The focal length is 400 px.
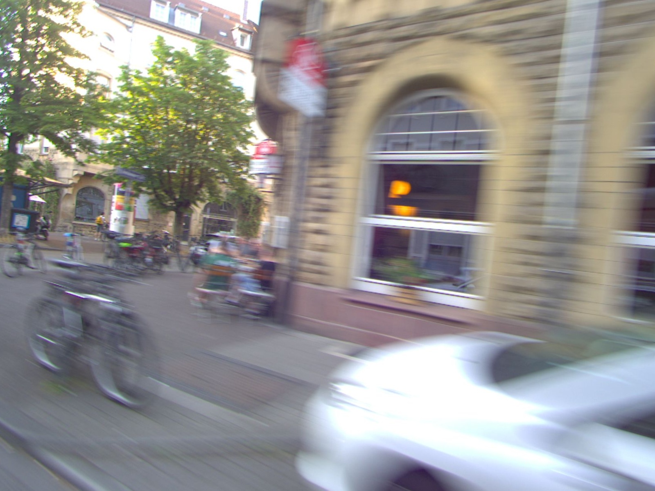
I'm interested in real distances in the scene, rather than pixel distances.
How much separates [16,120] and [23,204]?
238 inches

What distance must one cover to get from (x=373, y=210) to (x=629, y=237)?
11.0 ft

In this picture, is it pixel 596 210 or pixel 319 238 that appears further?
pixel 319 238

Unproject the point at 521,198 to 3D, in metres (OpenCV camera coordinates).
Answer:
(2.34, -0.54, 4.93)

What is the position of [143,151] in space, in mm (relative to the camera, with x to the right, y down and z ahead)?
(-9285, -4549, 20359)

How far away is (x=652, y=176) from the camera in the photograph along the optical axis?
4925 millimetres

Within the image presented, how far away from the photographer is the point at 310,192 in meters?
6.38

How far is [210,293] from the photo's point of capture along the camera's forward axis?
639 cm

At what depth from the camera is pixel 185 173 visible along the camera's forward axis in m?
23.4

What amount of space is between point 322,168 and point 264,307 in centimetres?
270

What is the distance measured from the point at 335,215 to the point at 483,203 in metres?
2.15

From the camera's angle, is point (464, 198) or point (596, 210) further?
point (464, 198)

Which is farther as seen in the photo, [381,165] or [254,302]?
[254,302]

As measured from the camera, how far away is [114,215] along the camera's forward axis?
81.6 feet

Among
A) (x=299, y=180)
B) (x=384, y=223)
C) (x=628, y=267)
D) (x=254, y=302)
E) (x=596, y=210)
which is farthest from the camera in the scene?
(x=254, y=302)

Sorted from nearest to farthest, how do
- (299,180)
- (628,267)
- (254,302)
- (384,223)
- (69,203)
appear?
(628,267) < (384,223) < (299,180) < (254,302) < (69,203)

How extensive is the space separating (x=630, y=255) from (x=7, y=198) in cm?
1971

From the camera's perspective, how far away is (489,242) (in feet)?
16.6

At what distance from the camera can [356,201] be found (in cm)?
605

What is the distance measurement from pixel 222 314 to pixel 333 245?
2376mm

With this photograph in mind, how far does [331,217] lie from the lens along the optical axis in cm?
619

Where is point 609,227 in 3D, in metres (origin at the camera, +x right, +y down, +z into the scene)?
(3.09, -0.19, 4.49)

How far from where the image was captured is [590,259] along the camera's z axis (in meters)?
4.57
